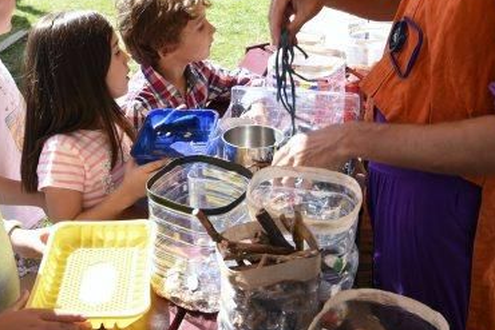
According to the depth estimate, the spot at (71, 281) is 4.2ft from the camera.
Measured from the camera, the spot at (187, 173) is 4.3ft away.
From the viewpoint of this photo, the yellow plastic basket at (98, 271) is 4.3ft away.
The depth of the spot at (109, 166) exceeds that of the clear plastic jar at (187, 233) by 1.5ft.
